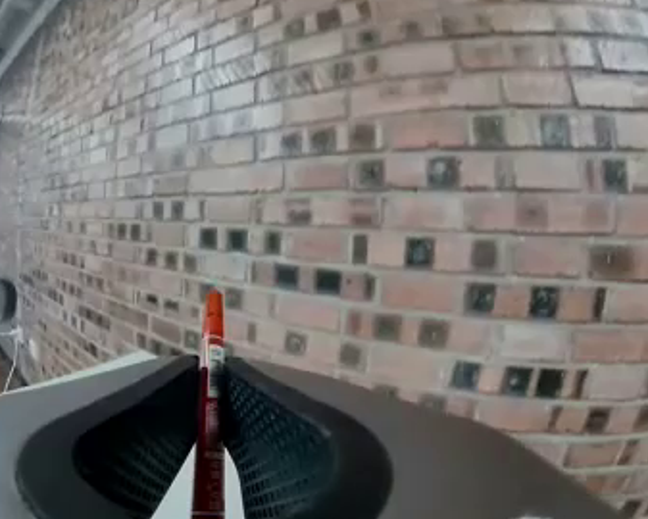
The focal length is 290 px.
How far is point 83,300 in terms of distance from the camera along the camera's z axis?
780 millimetres

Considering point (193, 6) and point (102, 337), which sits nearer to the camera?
point (193, 6)

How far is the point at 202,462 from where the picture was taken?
9.1 cm

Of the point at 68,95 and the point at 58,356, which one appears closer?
the point at 68,95

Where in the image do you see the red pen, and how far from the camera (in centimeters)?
(210, 473), 9.0 centimeters

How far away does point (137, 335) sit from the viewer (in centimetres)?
69.0

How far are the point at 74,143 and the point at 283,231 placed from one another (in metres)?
0.946

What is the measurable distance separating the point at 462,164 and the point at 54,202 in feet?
4.410

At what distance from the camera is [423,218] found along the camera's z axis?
46.7cm

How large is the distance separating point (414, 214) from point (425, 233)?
3.4 cm

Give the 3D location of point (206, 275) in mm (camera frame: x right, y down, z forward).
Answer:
(-249, 40, 597)

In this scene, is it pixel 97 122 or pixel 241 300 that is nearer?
pixel 241 300

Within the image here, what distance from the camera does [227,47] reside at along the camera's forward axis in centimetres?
52.8

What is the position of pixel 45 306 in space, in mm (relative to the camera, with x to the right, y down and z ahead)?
(-1216, 269, 909)

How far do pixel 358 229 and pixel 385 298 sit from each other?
4.70 inches

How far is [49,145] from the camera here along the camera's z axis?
32.64 inches

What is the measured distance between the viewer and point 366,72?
0.461 meters

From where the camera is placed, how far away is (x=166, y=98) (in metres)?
0.594
